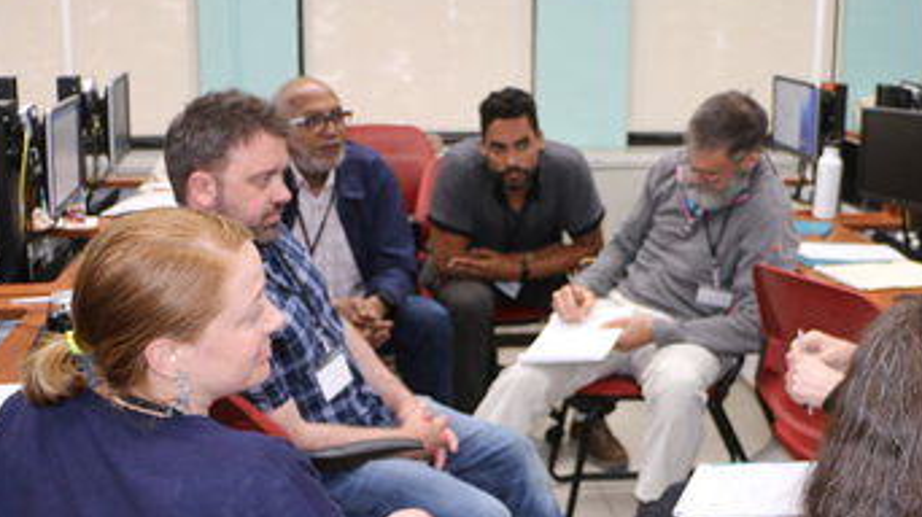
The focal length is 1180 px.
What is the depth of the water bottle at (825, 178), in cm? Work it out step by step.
Endpoints: (832, 144), (824, 220)
Actual span ≈ 30.9 cm
Span in the image = √((832 - 824)² + (220 - 144)²) = 76 px
Distance = focal length × actual span / span in the image = 1180 × 30.9 / 76 = 479.8 cm
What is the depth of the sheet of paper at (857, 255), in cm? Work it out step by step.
Endpoints: (798, 254), (903, 255)
Actual span ≈ 35.7 cm
Span in the image = √((903 - 798)² + (255 - 254)²) = 105 px
Distance = focal length × actual span / span in the image = 1180 × 35.7 / 105 = 401.2 cm
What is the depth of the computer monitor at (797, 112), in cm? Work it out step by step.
Endpoints: (796, 78), (795, 154)
Actual span ≈ 35.6 cm
Span in the image = √((796 - 795)² + (154 - 78)²) = 76 px
Distance = focal length × actual span / span in the image = 1180 × 35.6 / 76 = 552.7 cm
